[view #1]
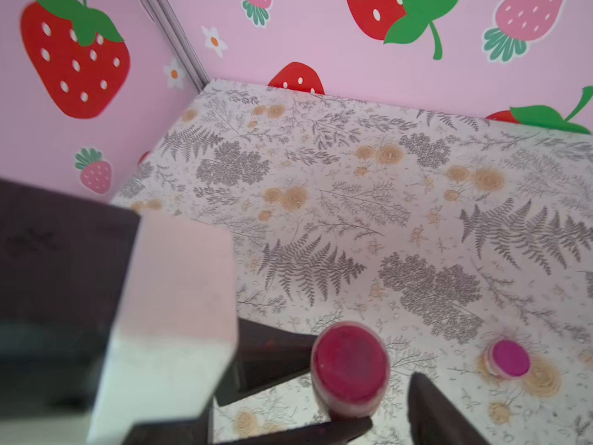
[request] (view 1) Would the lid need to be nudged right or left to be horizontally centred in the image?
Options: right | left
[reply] left
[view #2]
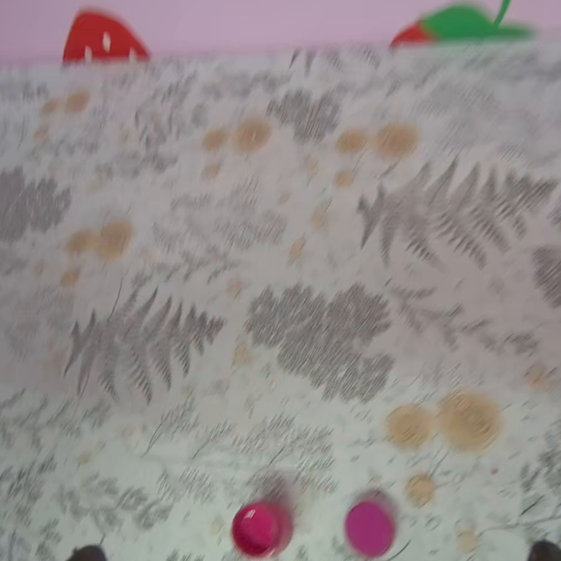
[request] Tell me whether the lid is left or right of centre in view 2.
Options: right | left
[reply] right
